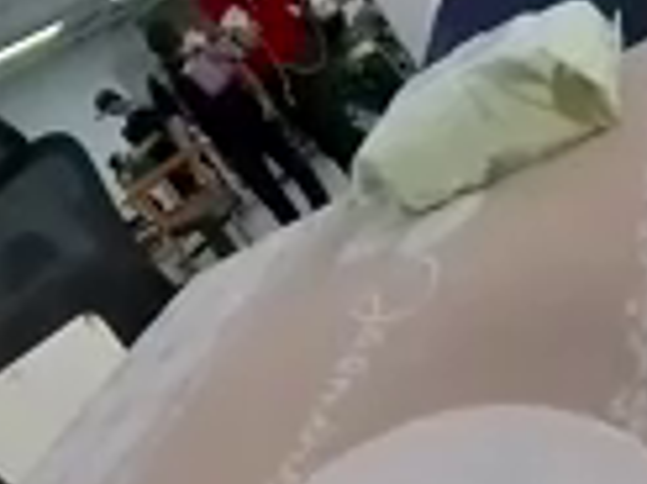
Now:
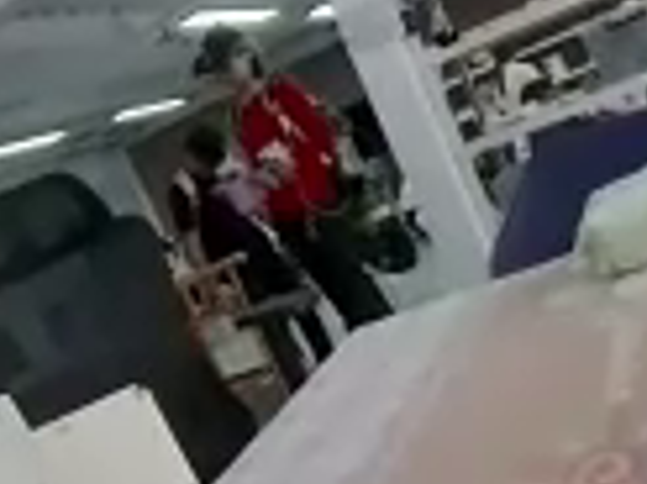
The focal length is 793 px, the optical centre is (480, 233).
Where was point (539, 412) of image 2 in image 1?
out of view
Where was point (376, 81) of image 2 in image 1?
out of view
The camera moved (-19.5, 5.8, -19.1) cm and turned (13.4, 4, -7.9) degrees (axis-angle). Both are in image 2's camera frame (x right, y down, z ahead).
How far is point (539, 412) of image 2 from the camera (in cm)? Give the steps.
Match in image 1: out of view, so can't triangulate
Depth ≈ 47.8 cm
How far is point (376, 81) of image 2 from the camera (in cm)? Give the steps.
Match in image 1: out of view, so can't triangulate
Depth ≈ 326.7 cm
